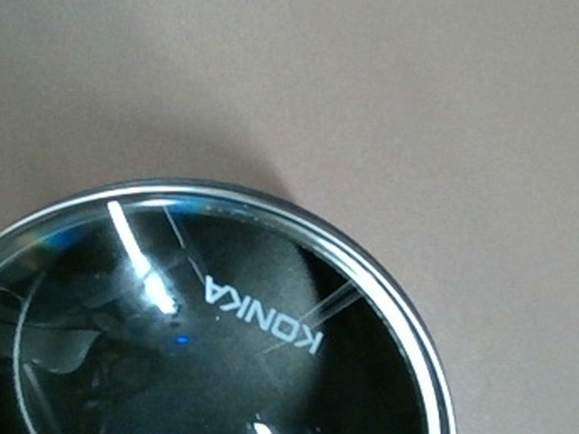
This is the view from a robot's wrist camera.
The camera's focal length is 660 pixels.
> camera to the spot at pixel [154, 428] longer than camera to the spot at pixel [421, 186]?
nope
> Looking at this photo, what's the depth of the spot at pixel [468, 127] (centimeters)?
27.6 cm
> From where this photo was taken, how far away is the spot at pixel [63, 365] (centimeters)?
22.1 cm
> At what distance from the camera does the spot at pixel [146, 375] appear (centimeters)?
22.8 cm
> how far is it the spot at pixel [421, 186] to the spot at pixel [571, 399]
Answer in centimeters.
12.1 cm
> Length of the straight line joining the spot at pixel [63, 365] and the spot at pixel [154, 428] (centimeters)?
4.0 cm
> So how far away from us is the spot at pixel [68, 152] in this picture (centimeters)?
25.8 cm
